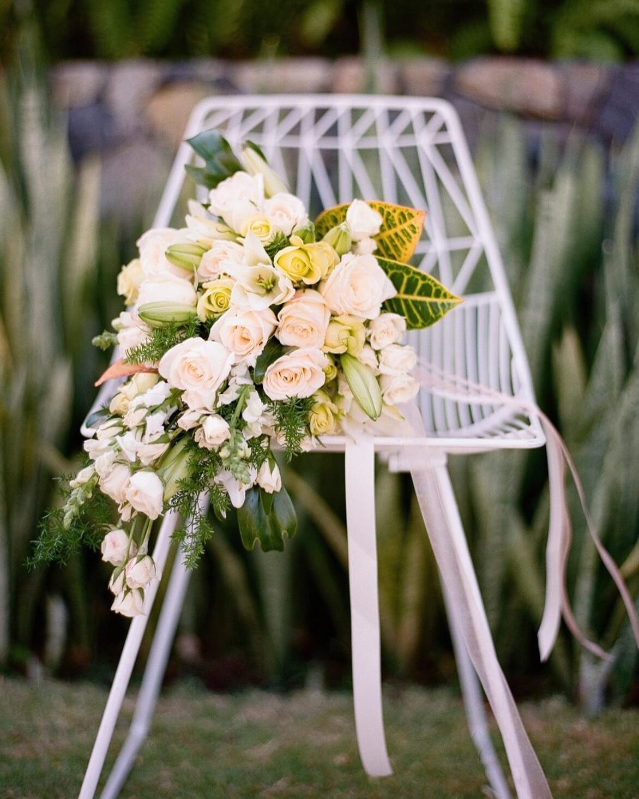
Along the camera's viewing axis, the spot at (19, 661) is 150.7 centimeters out.
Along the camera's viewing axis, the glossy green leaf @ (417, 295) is 110.3 centimeters out.
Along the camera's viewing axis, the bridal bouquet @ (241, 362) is 100.3 centimeters out.
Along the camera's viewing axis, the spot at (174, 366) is 97.9 centimeters out.
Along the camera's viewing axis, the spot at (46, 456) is 145.1 centimeters out.
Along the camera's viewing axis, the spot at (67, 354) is 152.1 centimeters out.
